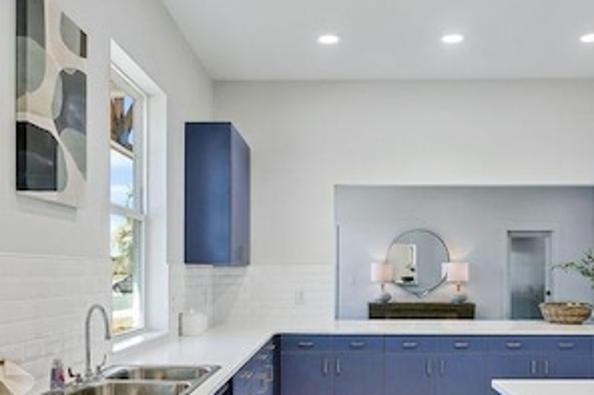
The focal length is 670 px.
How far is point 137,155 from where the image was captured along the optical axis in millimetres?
4266

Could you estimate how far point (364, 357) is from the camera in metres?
5.09

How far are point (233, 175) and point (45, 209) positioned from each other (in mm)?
2426

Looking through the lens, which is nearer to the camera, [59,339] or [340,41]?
[59,339]

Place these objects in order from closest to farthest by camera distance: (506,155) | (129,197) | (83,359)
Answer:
1. (83,359)
2. (129,197)
3. (506,155)

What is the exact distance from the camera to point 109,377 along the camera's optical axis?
2.84 m

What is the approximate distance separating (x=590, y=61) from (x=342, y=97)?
6.55ft

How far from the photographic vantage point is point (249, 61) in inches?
214

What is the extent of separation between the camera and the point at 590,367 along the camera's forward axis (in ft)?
16.3

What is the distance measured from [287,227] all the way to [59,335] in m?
3.30

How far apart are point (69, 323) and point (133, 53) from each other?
162 cm

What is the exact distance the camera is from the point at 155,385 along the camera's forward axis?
264cm

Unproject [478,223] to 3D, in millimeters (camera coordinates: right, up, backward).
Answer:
(2507, -375, -9193)

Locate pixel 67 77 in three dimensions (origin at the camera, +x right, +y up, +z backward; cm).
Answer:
(-90, 46, -274)

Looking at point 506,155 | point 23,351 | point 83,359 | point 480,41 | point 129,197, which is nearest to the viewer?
point 23,351

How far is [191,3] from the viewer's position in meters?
4.33

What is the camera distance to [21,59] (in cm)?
241

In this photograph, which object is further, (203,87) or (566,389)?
(203,87)

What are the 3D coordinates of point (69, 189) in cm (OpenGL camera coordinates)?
(-89, 2, -268)

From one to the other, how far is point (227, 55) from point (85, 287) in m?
2.80

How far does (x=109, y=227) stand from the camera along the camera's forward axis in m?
3.30

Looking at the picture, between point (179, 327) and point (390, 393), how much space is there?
173 cm

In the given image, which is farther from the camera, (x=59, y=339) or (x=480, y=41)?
(x=480, y=41)
